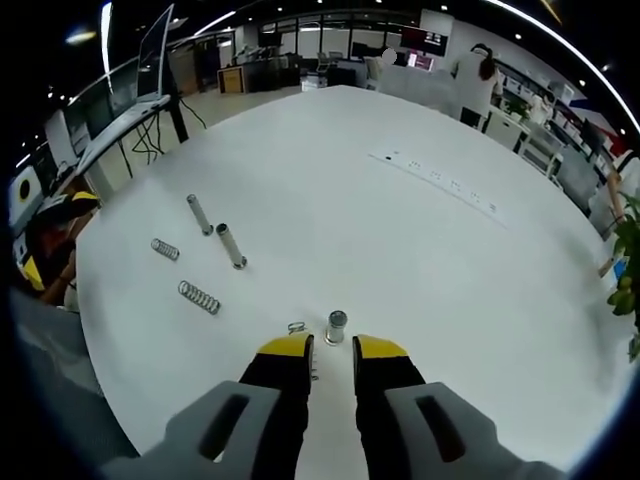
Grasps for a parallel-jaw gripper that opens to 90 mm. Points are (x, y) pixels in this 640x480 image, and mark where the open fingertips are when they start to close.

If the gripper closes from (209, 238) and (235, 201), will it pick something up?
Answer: No

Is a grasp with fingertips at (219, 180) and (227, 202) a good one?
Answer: No

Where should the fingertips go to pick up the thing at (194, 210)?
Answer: [[189, 211], [212, 221]]

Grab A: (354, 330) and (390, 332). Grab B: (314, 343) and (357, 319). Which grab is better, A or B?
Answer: B

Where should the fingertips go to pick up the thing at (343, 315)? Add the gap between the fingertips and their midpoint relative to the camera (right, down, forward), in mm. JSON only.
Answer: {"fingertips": [[298, 330], [372, 328]], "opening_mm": 56, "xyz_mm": [6, 65, 151]}

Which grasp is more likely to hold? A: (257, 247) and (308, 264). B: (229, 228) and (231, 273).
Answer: B

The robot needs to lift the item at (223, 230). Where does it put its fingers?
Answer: [[217, 242], [248, 255]]

